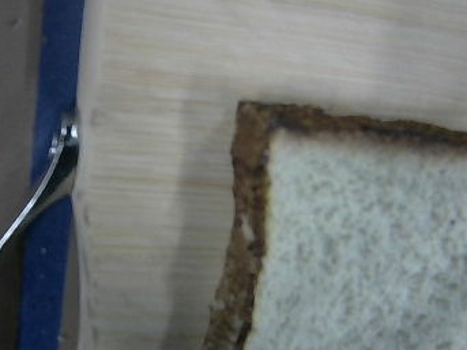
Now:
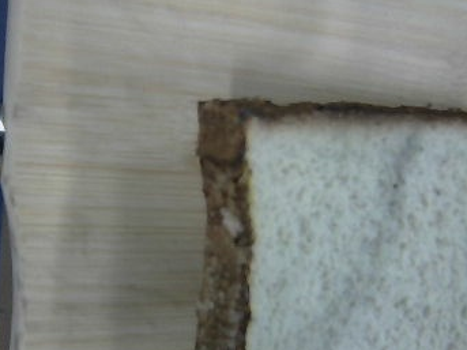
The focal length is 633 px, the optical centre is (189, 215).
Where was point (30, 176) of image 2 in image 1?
[107, 191]
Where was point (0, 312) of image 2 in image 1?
[65, 338]
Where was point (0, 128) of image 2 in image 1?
[74, 136]
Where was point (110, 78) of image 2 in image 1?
[202, 80]
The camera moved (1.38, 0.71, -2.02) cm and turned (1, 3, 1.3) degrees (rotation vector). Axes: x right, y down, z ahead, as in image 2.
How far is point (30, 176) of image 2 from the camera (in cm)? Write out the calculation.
In image 1: (107, 191)
Lens distortion: small
With the camera's turn undone = (107, 191) rotated by (-1, -3, -1.3) degrees = (73, 204)
Shift in x = 73 - 30 = 43 px
Pixels from centre = 73 - 189 = -116 px
Depth = (focal length * move right - pixels from centre * move ahead) / shift = (633 * 1.38 - (-116) * (-2.02)) / 43 = (873.54 - 234.32) / 43 = 639.22 / 43 = 14.9 cm
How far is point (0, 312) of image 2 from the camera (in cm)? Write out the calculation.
In image 1: (65, 338)
Lens distortion: small
With the camera's turn undone = (65, 338) rotated by (-1, -3, -1.3) degrees = (33, 354)
Shift in y = 354 - 312 = 42 px
Pixels from centre = 354 - 215 = 139 px
Depth = (focal length * move down - pixels from centre * move ahead) / shift = (633 * 0.71 - 139 * (-2.02)) / 42 = (449.43 - (-280.78)) / 42 = 730.21 / 42 = 17.4 cm
